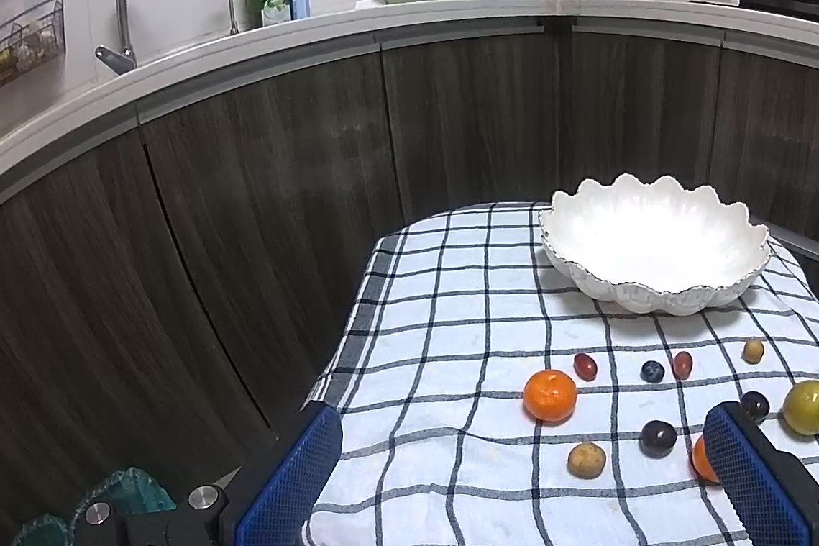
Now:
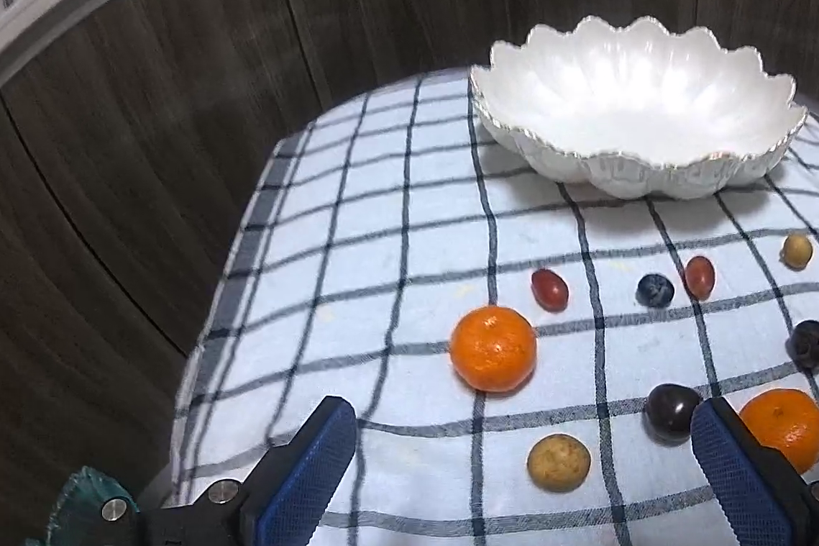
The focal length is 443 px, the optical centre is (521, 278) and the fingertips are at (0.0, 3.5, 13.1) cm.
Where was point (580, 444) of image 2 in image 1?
[600, 448]
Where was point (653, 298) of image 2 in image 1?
[651, 376]
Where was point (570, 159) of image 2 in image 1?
[604, 284]
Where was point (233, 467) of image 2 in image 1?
[358, 455]
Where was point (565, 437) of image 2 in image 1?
[591, 444]
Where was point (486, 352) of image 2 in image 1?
[547, 394]
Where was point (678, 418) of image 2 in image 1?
[660, 440]
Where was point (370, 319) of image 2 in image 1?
[464, 374]
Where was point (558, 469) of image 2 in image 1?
[587, 459]
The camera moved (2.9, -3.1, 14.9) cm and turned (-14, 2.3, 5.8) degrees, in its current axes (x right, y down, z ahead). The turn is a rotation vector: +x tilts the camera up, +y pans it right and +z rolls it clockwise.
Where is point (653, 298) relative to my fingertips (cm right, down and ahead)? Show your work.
In image 1: (651, 376)
Lens distortion: too large to triangulate
Depth ~ 24.7 cm
Right of the camera ~ 7.6 cm
Down from the camera ~ 1.2 cm
From the fingertips = (right, down, depth) - fingertips = (7.6, 1.2, 24.7) - (0.0, 3.5, 13.1) = (7.6, -2.3, 11.6) cm
Between the fingers? no
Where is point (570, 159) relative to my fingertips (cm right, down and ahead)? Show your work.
In image 1: (604, 284)
Lens distortion: too large to triangulate
Depth ~ 27.0 cm
Right of the camera ~ 3.1 cm
Down from the camera ~ -7.5 cm
From the fingertips = (right, down, depth) - fingertips = (3.1, -7.5, 27.0) - (0.0, 3.5, 13.1) = (3.1, -11.0, 13.9) cm
Between the fingers? no
